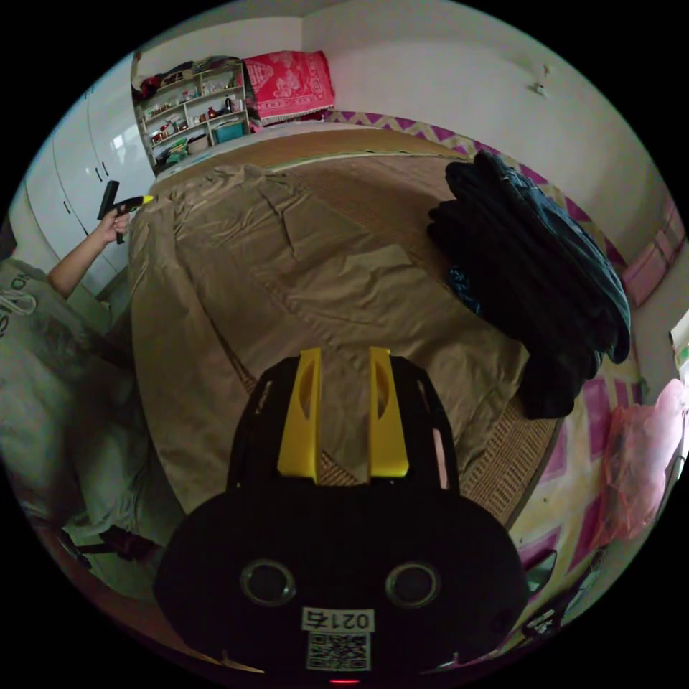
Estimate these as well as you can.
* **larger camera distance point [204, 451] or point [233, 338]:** point [233, 338]
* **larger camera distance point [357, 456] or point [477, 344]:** point [477, 344]
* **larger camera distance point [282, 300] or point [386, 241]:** point [386, 241]
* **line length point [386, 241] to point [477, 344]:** 21.3 cm
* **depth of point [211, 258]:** 28.3 cm
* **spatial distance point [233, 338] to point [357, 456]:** 19.1 cm
